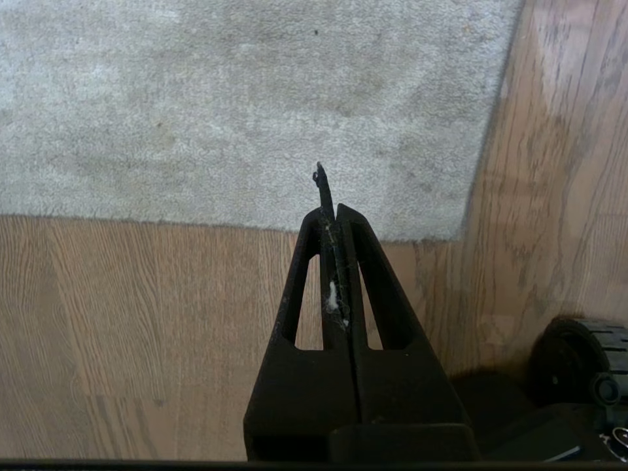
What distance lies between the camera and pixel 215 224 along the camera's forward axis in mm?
477

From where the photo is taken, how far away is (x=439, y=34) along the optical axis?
400 mm

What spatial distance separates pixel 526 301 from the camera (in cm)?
53.2

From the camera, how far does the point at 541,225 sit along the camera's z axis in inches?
19.34

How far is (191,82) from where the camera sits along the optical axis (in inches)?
16.33

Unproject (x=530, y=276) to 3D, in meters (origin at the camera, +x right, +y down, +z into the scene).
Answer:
(0.262, 0.050, 0.519)

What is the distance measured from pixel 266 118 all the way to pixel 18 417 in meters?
0.603

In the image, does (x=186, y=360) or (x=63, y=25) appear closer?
(x=63, y=25)

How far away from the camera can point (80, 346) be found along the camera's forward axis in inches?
22.18

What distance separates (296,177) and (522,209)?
10.11 inches

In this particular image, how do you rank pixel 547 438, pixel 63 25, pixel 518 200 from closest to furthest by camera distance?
1. pixel 547 438
2. pixel 63 25
3. pixel 518 200

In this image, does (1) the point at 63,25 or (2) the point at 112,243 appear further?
(2) the point at 112,243

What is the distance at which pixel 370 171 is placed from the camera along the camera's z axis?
17.64 inches

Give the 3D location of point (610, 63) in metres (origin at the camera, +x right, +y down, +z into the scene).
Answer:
(0.288, -0.167, 0.422)

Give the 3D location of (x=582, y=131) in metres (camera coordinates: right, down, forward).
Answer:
(0.278, -0.108, 0.449)

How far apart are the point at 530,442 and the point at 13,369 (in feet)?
2.162

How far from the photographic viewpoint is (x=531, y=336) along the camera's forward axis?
554 mm

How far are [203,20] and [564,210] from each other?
0.433 metres

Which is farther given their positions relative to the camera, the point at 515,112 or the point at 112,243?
the point at 112,243

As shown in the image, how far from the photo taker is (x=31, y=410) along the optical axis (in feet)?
2.025

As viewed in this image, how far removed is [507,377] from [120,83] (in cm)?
58.4

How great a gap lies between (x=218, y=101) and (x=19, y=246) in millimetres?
314

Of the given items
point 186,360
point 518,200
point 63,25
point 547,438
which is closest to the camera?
point 547,438
